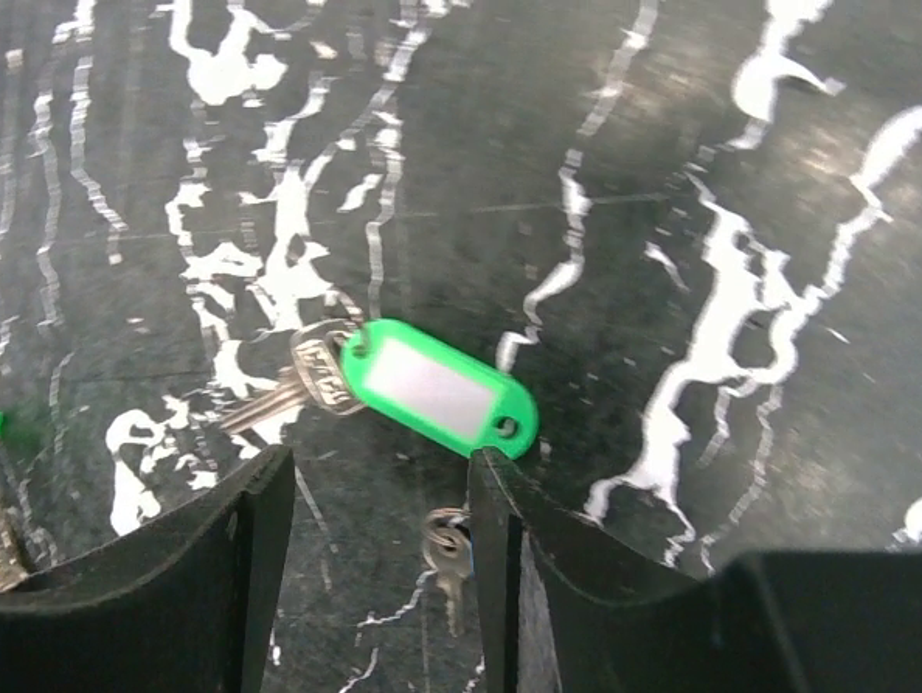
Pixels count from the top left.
<question>In the real world, how wide is the green key at (418, 379) in cm? Answer in JSON.</question>
<answer>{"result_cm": 2.2}</answer>
<question>What does the green key at (418, 379) measure lengthwise in cm? Answer in JSON.</question>
<answer>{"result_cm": 5.0}</answer>
<question>What's the depth to the green key at (418, 379) in cm? Answer in JSON.</question>
<answer>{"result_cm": 16.0}</answer>
